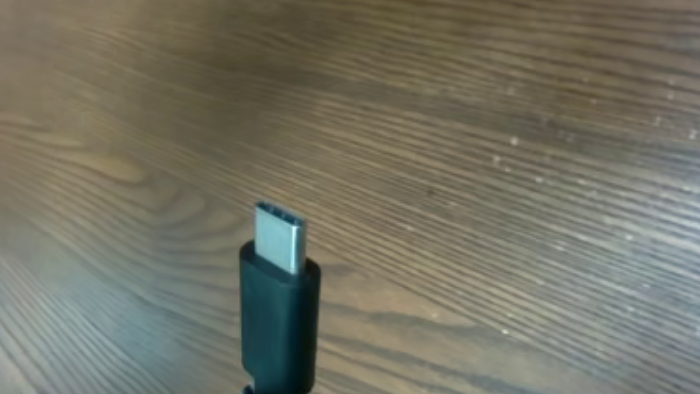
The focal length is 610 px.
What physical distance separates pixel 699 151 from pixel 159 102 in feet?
1.065

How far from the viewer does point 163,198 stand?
40.5 centimetres

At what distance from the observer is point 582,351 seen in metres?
0.244

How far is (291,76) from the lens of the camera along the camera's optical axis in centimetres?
35.0

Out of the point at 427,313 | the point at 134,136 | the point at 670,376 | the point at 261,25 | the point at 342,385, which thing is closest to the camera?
the point at 670,376

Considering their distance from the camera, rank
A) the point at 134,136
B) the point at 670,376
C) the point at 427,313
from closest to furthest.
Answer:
1. the point at 670,376
2. the point at 427,313
3. the point at 134,136

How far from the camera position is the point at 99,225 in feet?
1.461

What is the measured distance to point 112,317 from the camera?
1.383ft

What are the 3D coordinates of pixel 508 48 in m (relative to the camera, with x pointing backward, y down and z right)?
(-0.277, -0.065, 0.069)

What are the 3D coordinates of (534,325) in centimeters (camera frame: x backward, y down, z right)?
(-25.6, 5.2, 7.4)

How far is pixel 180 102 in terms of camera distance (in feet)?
1.334

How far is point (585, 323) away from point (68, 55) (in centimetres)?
45.4

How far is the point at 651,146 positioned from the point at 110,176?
1.170ft

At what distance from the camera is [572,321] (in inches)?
9.76

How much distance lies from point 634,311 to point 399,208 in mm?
109

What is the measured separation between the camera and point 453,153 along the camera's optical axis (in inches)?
11.25

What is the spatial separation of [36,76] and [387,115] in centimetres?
38.6

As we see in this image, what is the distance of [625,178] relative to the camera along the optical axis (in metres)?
0.244

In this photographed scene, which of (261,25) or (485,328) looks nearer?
(485,328)

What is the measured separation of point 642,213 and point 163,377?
291mm

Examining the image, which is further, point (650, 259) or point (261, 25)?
point (261, 25)

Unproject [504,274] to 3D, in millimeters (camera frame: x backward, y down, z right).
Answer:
(-265, 33, 64)

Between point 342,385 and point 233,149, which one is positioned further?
point 233,149
